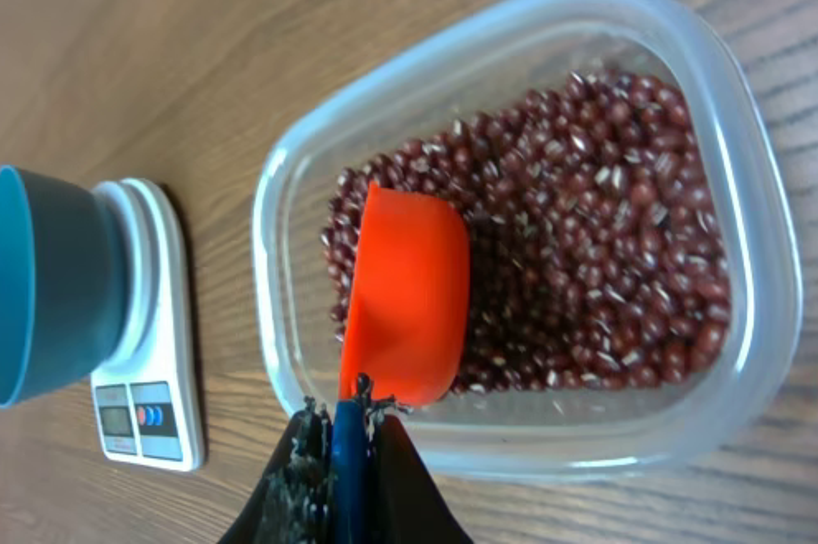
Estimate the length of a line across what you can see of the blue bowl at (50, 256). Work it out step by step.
Actual size ≈ 13.9 cm
Edges: (51, 178), (51, 389)
Size in pixels = 389 - 178 = 211 px
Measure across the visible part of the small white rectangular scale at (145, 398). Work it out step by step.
Actual size ≈ 21.1 cm
Edges: (124, 181), (152, 466)
Size in pixels = sqrt((152 - 124)^2 + (466 - 181)^2) = 286 px
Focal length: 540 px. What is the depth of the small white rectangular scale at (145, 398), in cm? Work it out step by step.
Depth = focal length * actual size / size in pixels = 540 * 21.1 / 286 = 39.8 cm
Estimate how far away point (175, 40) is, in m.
0.426
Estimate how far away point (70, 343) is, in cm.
33.8
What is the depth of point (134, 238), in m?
0.369
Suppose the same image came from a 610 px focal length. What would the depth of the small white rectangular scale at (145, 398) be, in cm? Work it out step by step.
Depth = focal length * actual size / size in pixels = 610 * 21.1 / 286 = 45.0 cm
